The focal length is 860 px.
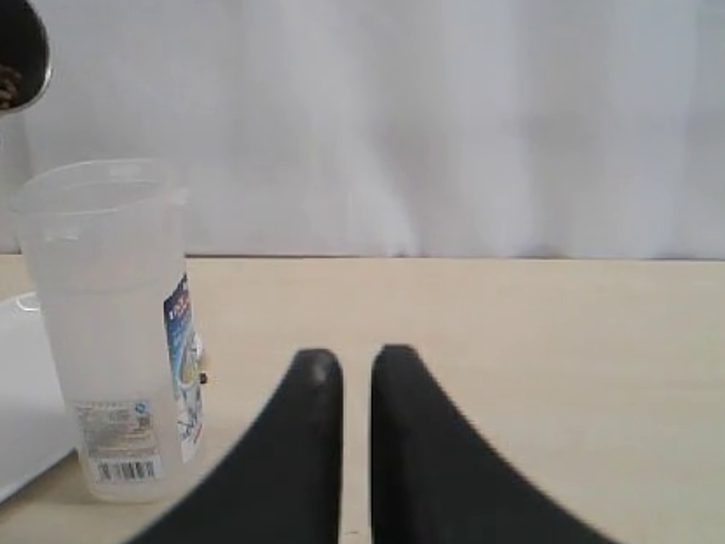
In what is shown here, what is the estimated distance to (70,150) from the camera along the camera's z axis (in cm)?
71.9

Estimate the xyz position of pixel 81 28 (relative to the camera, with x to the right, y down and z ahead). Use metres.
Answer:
(-0.224, -0.194, 0.668)

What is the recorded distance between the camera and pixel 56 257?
38.3 cm

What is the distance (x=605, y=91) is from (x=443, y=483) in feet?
1.99

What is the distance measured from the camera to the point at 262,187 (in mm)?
711

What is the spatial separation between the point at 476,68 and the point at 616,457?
308mm

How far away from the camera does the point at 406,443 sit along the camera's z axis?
3.55 inches

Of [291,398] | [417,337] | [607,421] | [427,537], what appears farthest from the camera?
[417,337]

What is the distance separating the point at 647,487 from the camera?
0.45 meters

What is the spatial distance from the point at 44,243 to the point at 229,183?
0.34 metres

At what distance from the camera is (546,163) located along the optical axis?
2.203 ft

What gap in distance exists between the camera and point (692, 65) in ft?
2.05

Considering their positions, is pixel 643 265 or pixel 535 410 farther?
pixel 643 265

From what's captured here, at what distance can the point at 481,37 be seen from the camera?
0.63 metres

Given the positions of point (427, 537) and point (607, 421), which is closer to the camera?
point (427, 537)

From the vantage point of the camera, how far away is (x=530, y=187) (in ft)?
2.24

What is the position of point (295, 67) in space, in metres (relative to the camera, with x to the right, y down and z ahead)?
(-0.052, -0.160, 0.661)

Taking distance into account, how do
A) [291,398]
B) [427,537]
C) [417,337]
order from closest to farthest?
[427,537] < [291,398] < [417,337]

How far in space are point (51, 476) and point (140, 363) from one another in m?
0.12

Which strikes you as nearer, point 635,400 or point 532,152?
point 635,400

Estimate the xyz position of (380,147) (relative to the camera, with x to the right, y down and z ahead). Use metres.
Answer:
(0.015, -0.100, 0.682)

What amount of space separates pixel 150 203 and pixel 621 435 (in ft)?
0.94
